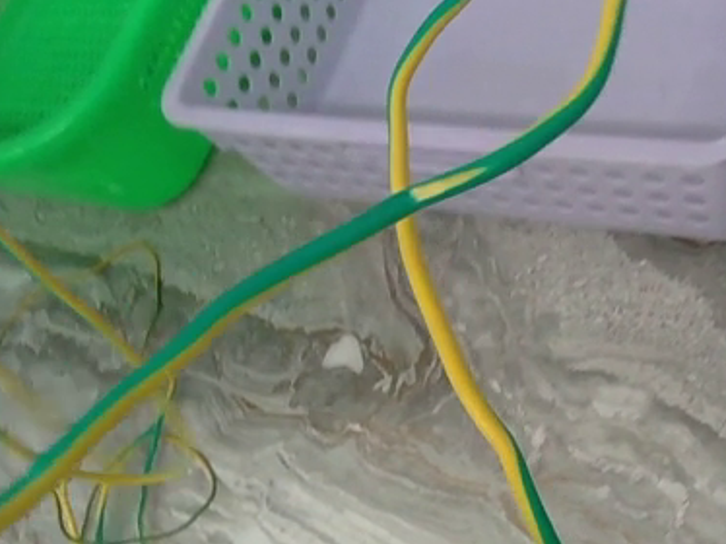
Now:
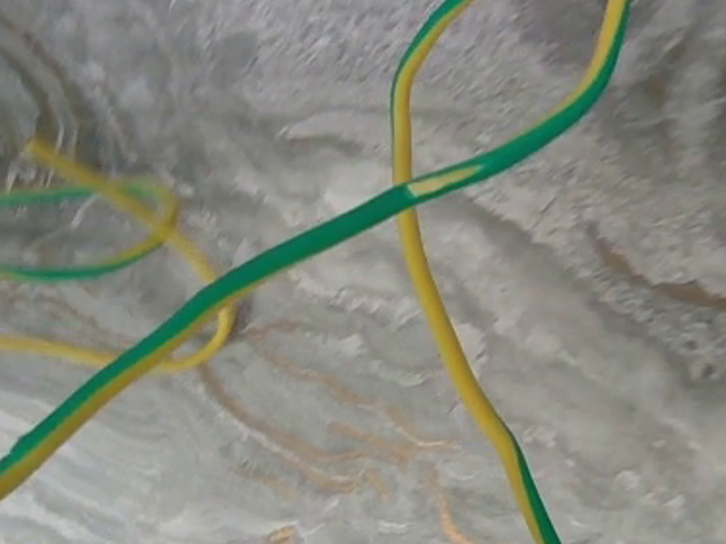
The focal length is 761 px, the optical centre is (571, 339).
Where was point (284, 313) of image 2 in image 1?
[560, 470]
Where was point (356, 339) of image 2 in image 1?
[606, 488]
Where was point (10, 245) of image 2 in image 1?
[392, 421]
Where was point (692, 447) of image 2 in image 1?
out of view
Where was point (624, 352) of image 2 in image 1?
out of view
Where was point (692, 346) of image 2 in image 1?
out of view
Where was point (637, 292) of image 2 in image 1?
out of view
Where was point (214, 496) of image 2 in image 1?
out of view
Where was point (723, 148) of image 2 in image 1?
out of view
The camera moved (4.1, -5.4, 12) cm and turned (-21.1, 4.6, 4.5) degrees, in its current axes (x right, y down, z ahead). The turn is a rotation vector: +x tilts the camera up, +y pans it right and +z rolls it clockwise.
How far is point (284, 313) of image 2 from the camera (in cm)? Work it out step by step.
In image 1: (560, 470)
Lens distortion: small
With the camera's turn undone = (560, 470) rotated by (21.1, -4.6, -4.5) degrees = (497, 190)
Shift in x = 497 - 284 = 213 px
Pixels from centre = 497 - 571 = -74 px
Depth = (focal length * move right - pixels from centre * move ahead) / shift = (761 * 4.1 - (-74) * 12) / 213 = (3120.1 - (-888)) / 213 = 4008.1 / 213 = 18.8 cm
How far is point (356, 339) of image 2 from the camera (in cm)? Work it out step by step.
In image 1: (606, 488)
Lens distortion: small
With the camera's turn undone = (606, 488) rotated by (21.1, -4.6, -4.5) degrees = (545, 204)
Shift in x = 545 - 356 = 189 px
Pixels from centre = 545 - 571 = -26 px
Depth = (focal length * move right - pixels from centre * move ahead) / shift = (761 * 4.1 - (-26) * 12) / 189 = (3120.1 - (-312)) / 189 = 3432.1 / 189 = 18.2 cm
